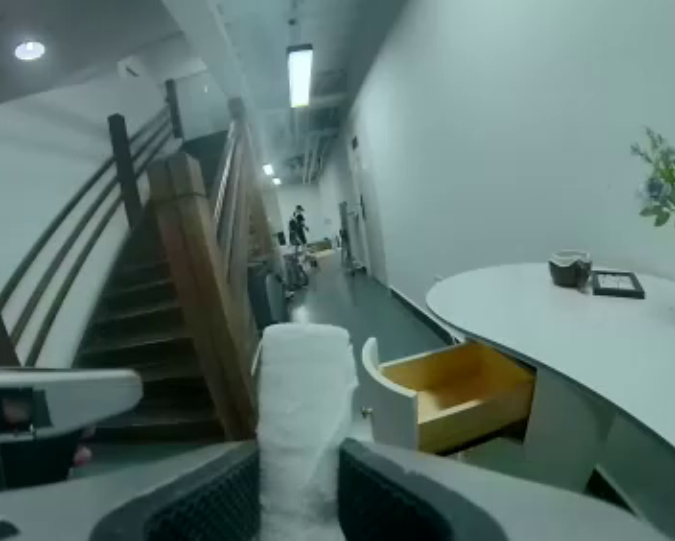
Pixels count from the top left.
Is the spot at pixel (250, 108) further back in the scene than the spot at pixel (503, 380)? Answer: Yes
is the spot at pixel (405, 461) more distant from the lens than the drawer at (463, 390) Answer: No
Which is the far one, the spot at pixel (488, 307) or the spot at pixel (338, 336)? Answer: The spot at pixel (488, 307)
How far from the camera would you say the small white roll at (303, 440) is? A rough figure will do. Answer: 4 inches
